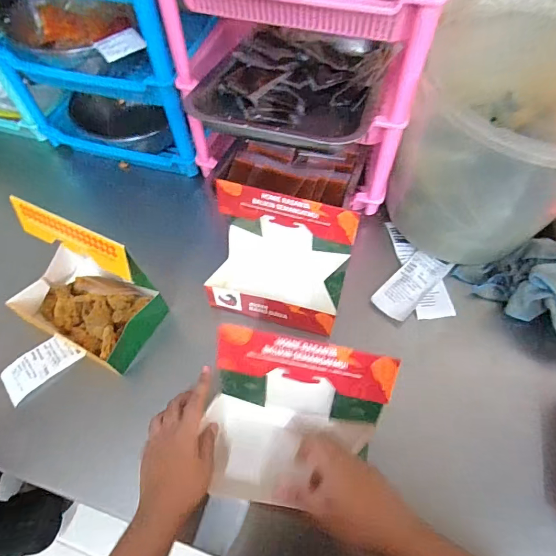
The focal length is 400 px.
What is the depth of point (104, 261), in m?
0.452
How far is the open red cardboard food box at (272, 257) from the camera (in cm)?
51.2
